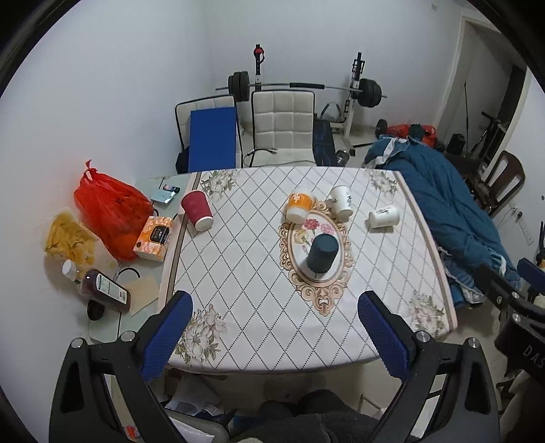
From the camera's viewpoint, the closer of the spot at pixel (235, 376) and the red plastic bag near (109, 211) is the red plastic bag near (109, 211).
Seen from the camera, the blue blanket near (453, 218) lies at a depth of one thousand one millimetres.
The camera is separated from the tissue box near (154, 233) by five hundred fifty millimetres.
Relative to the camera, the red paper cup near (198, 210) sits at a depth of five hundred eighty-three millimetres.
